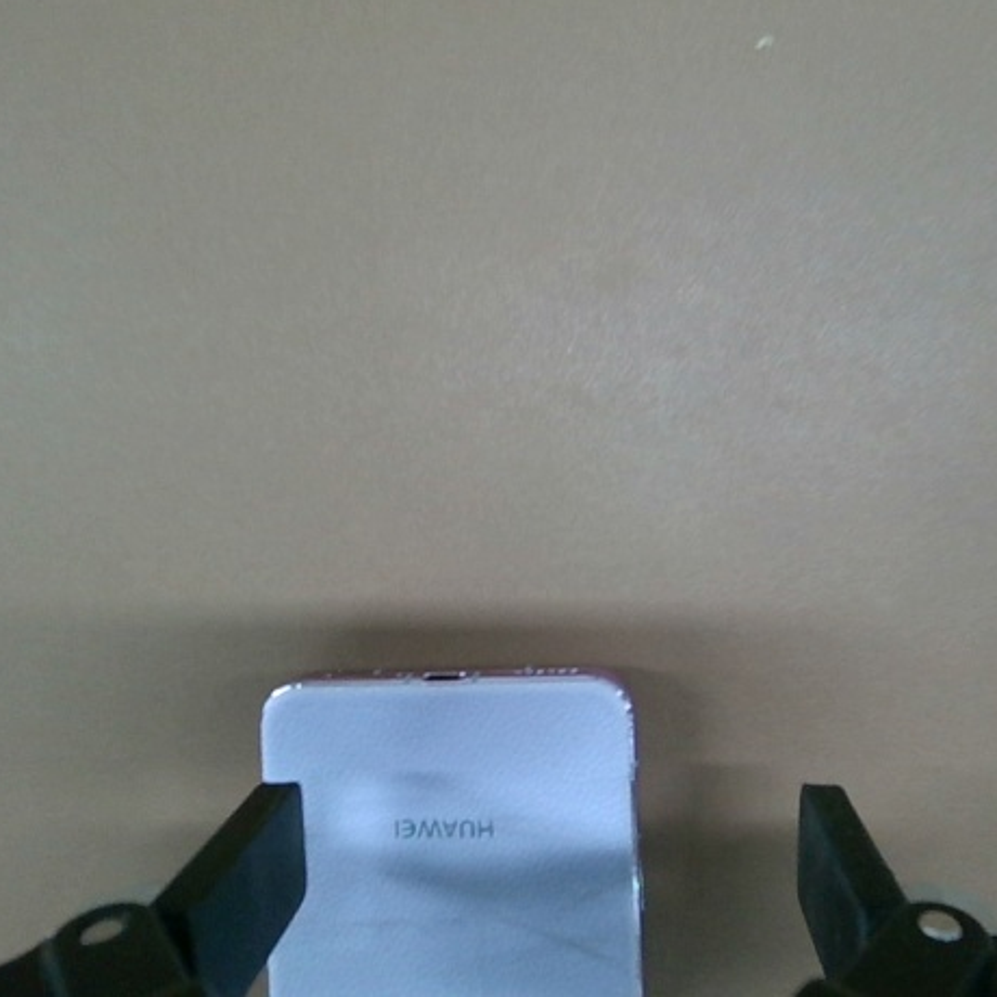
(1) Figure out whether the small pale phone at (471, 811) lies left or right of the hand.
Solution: left
